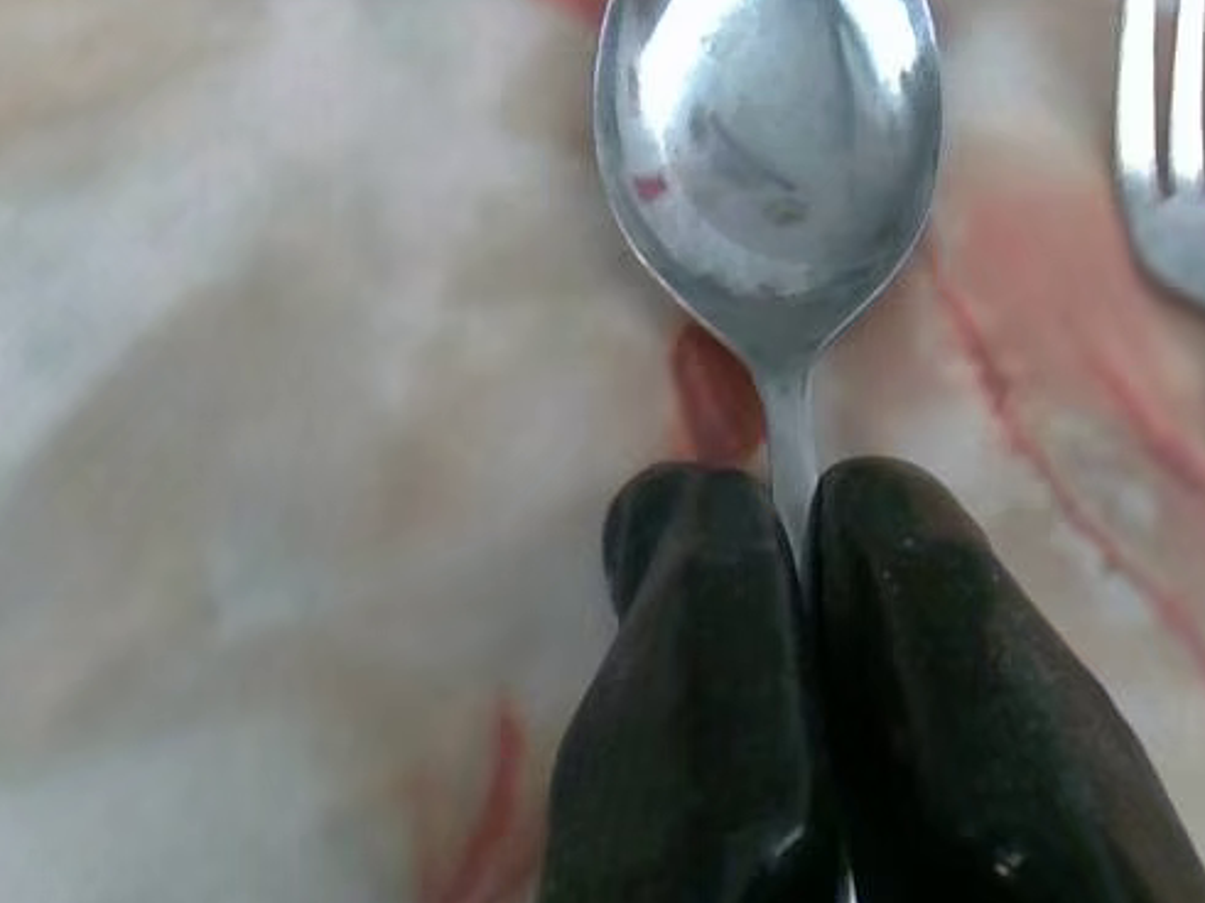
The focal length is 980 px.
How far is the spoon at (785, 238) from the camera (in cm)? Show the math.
True span ≈ 3.3 cm
Edge pixels: (624, 238), (916, 238)
Span in pixels = 916 - 624 = 292 px
Depth = focal length · true span / span in pixels = 980 · 3.3 / 292 = 11.1 cm
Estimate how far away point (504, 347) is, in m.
0.11
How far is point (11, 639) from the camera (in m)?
0.09
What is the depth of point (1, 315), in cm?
10.0
